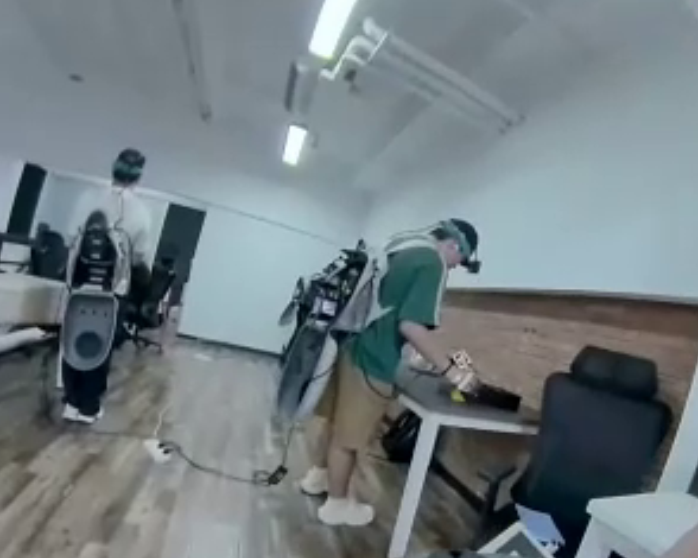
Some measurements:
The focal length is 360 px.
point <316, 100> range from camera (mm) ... 3894
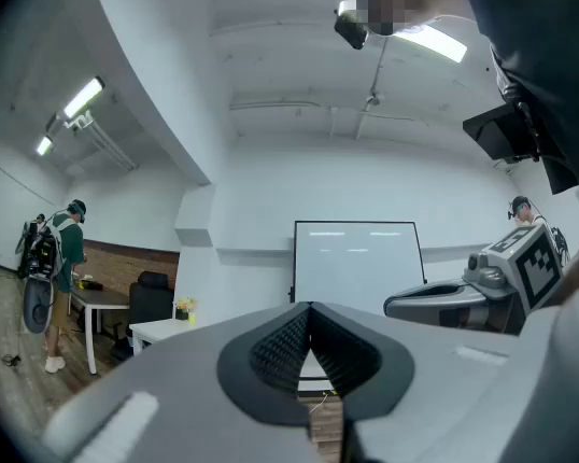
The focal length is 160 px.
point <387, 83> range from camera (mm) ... 1192
